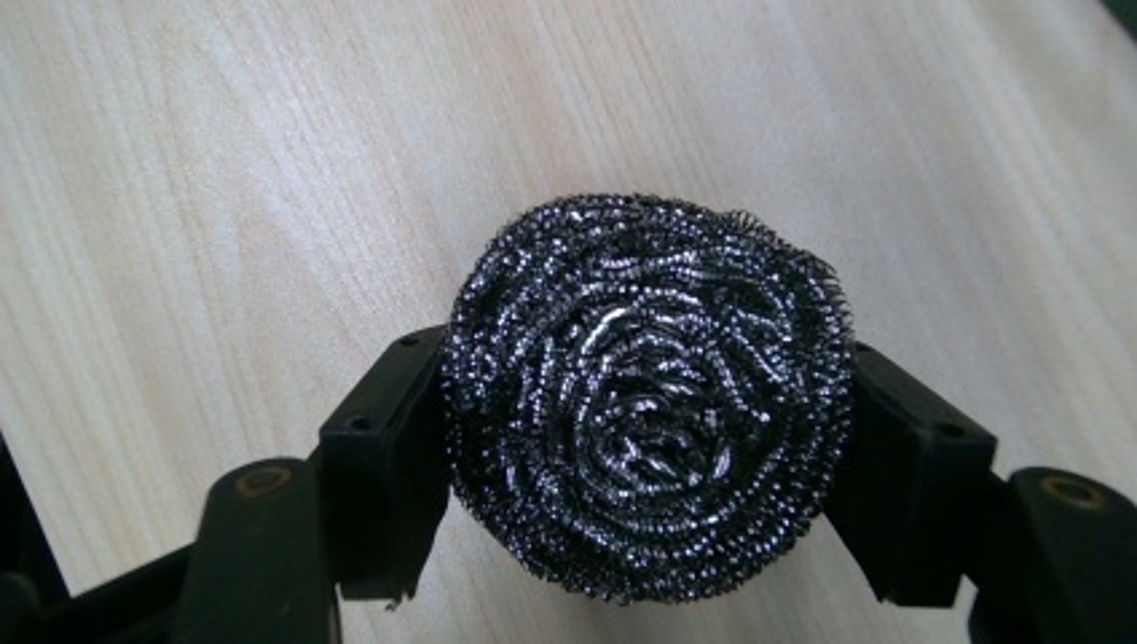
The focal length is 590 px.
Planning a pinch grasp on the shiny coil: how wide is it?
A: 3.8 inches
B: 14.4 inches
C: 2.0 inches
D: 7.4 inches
C
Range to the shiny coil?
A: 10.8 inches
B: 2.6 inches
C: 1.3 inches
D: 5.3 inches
B
